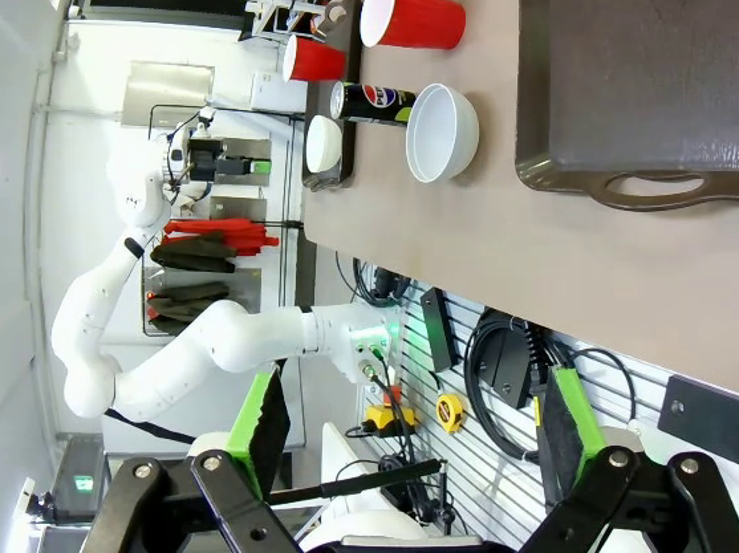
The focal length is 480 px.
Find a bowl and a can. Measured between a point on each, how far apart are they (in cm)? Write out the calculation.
Bowl: pixel (433, 112), depth ≈ 56.7 cm
Can: pixel (358, 102), depth ≈ 60.9 cm
Gap in the image plane ≈ 9.8 cm
Depth gap = 60.9 - 56.7 = 4.2 cm
Straight-line distance = √(gap in the image plane² + depth gap²) = √(9.8² + 4.2²) = 10.7 cm
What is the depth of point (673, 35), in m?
0.294
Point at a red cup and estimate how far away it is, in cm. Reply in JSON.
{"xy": [403, 15], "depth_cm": 50.7}
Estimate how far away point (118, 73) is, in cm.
322.1
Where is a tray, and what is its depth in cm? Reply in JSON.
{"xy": [674, 52], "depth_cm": 29.5}
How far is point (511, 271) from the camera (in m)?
0.478
